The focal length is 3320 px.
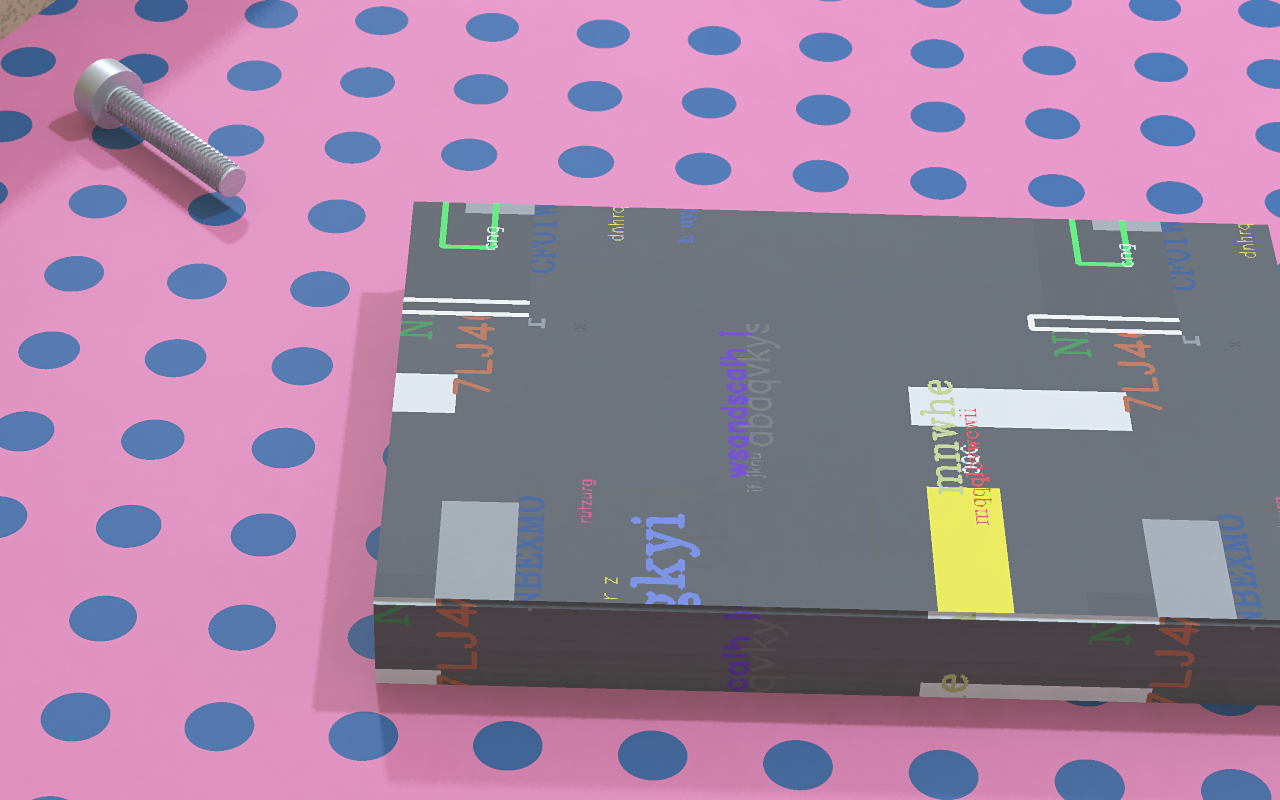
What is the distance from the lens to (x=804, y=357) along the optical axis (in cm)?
69.5

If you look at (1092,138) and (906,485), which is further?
(1092,138)

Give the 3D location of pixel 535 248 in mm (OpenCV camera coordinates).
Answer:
(-23, -33, 722)

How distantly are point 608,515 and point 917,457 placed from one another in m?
0.065

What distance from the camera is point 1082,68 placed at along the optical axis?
82.3cm

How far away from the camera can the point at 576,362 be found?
2.269 ft

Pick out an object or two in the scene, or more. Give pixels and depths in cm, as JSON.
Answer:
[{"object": "book", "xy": [834, 455], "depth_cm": 67.1}]

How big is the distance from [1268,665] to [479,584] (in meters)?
0.153

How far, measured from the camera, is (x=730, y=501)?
65.9 centimetres

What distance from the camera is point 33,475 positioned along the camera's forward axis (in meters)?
0.692

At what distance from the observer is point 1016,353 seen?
2.290 feet

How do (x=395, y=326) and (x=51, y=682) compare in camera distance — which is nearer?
(x=51, y=682)

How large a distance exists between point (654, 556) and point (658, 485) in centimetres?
2.1

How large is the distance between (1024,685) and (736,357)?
9.7 cm

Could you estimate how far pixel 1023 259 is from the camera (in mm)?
724

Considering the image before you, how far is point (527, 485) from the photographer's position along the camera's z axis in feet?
2.167

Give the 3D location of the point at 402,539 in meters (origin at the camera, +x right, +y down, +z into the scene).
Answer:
(-0.046, 0.027, 0.647)
